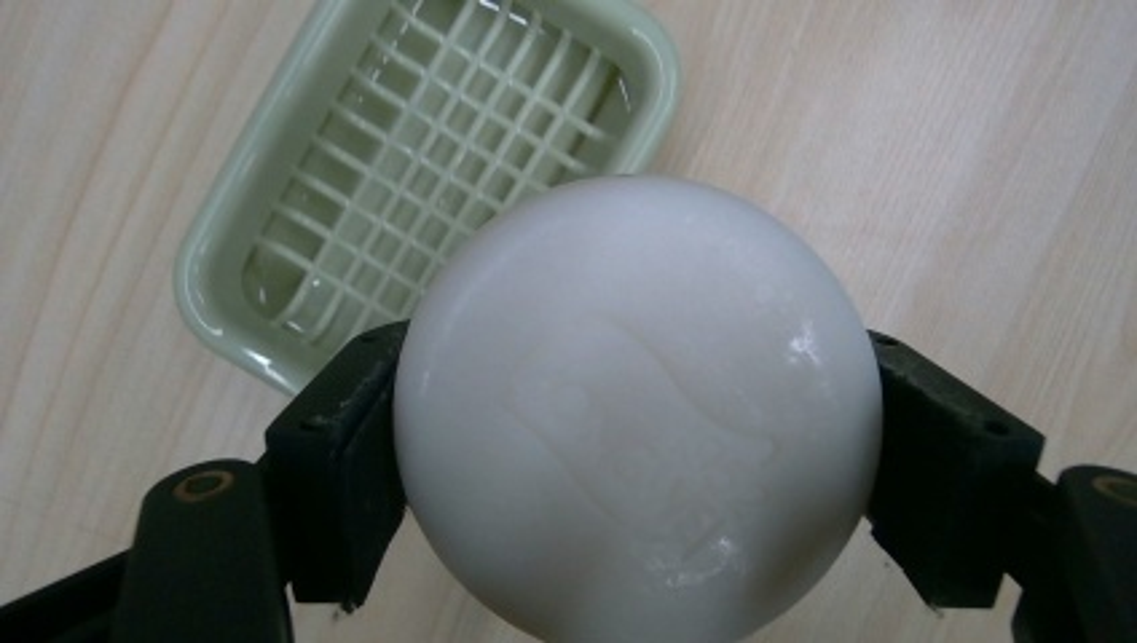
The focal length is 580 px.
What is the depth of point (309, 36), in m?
0.136
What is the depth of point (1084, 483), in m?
0.063
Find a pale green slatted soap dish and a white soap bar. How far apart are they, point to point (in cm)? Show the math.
Pale green slatted soap dish: at (443, 105), depth ≈ 15.7 cm
White soap bar: at (636, 389), depth ≈ 7.1 cm
Difference in the image plane ≈ 7.9 cm
Depth difference = 15.7 - 7.1 = 8.6 cm
Total distance = √(difference in the image plane² + depth difference²) = √(7.9² + 8.6²) = 11.7 cm
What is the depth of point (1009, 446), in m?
0.065
